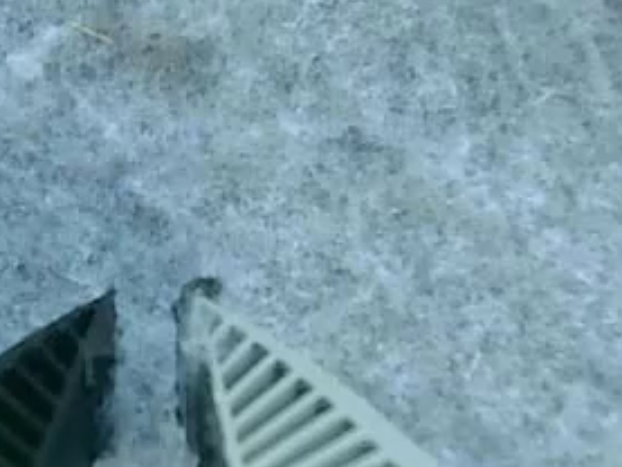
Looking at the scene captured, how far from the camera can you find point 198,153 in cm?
13.3

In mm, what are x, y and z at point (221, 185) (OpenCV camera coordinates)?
(-12, -6, 133)

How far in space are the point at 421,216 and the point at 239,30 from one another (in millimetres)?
34

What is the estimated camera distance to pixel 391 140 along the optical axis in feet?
0.441

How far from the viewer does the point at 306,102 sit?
0.134 metres

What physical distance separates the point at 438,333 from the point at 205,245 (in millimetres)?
32

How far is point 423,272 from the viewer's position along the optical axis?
13.5cm

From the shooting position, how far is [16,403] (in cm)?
10.8

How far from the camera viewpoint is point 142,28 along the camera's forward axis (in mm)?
132

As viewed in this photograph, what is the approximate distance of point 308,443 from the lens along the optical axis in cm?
10.2

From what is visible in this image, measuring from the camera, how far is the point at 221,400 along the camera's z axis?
0.109 m

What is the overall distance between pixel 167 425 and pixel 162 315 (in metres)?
0.014

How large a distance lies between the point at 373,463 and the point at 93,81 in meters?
0.063

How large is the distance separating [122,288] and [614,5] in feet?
0.239

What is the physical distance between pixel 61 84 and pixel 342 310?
0.156 ft

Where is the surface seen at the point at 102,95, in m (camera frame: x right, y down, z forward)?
(-0.028, -0.018, 0.132)

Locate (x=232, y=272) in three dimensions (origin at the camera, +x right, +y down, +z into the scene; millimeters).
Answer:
(-10, 5, 133)

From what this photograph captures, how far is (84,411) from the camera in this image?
0.117 metres
